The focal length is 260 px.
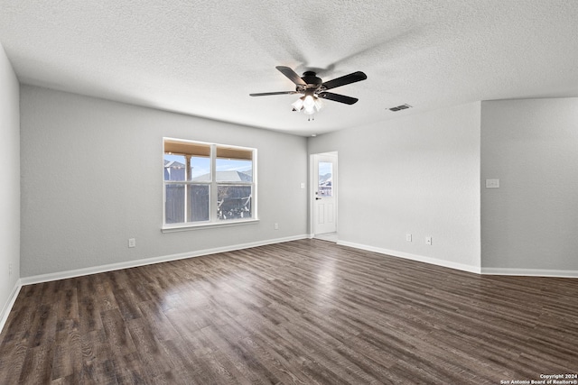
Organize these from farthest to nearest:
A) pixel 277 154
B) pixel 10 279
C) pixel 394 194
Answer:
pixel 277 154
pixel 394 194
pixel 10 279

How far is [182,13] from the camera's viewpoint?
1998 mm

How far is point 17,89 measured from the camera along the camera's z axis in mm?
3227

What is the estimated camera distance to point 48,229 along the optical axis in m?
3.52

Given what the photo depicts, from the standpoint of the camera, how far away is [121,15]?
2.02 meters

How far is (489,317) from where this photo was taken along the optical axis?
8.17 ft

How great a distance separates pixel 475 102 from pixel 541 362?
3422 millimetres

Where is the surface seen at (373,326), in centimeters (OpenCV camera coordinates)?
(74, 118, 233)

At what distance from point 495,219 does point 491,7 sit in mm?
3076

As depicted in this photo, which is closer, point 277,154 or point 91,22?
point 91,22

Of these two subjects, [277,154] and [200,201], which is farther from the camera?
[277,154]

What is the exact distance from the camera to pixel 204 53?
2570 millimetres

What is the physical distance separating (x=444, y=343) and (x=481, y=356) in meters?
0.23

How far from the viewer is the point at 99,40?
2.35 m

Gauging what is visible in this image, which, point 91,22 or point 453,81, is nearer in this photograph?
point 91,22

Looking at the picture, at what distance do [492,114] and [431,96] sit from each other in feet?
3.31

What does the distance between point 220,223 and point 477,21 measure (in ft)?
15.1

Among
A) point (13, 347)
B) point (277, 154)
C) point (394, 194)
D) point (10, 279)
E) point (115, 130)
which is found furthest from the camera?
point (277, 154)

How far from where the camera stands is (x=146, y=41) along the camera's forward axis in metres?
2.35

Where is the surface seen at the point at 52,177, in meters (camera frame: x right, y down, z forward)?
(-3.17, -0.21, 3.55)

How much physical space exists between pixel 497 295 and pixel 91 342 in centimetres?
406

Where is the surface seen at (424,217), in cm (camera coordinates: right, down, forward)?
(232, 43, 452)

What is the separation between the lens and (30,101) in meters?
3.41
